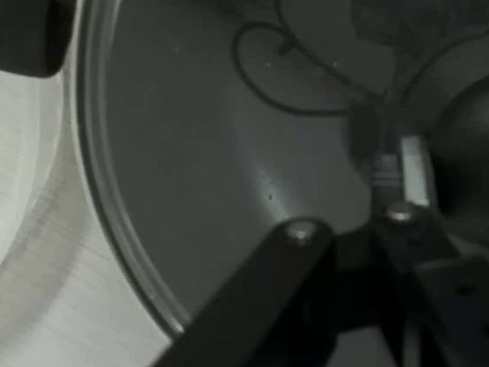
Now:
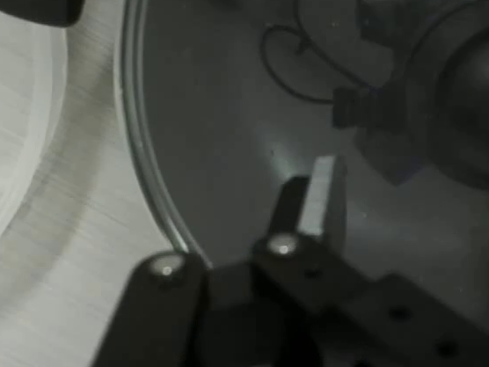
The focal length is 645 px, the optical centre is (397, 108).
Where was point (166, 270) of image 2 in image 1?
on the gripper
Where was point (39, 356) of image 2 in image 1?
out of view
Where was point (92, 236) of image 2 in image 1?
[88, 278]
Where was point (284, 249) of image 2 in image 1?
on the gripper
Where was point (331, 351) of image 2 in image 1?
on the gripper
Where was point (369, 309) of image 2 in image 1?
on the gripper
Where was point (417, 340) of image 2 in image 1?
on the gripper
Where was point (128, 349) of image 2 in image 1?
on the gripper
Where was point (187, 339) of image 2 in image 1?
on the gripper
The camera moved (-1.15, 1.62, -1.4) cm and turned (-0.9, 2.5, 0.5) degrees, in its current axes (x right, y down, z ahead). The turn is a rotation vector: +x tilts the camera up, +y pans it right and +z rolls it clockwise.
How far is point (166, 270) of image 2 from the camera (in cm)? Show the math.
In image 1: it moves with the camera, so can't triangulate
Depth ≈ 10.4 cm
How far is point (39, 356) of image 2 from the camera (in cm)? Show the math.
In image 1: out of view, so can't triangulate
Depth ≈ 34.8 cm
